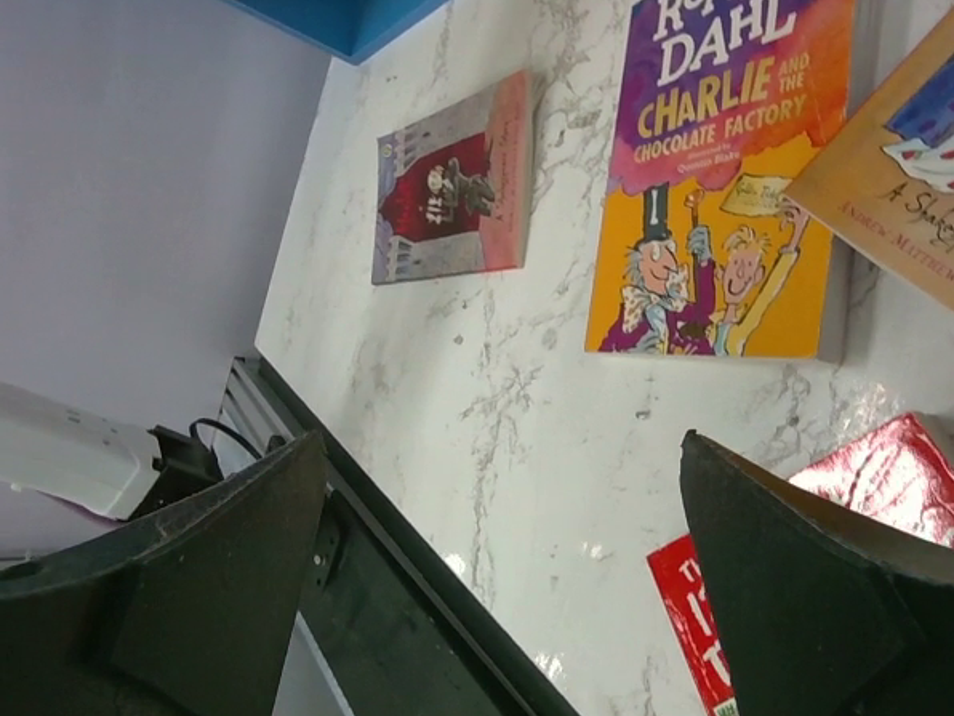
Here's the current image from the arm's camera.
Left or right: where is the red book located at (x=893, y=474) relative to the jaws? Right.
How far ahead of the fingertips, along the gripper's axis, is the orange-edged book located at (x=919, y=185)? 100 millimetres.
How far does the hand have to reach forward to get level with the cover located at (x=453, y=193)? 314 millimetres.
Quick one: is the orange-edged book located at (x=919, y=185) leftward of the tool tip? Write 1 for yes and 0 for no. 0
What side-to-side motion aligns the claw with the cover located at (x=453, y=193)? Left 37 millimetres.
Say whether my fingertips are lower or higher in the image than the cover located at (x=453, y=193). Lower.
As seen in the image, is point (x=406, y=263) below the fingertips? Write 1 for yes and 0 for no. 0.
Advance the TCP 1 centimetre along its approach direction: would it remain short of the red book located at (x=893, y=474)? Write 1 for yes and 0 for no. 1
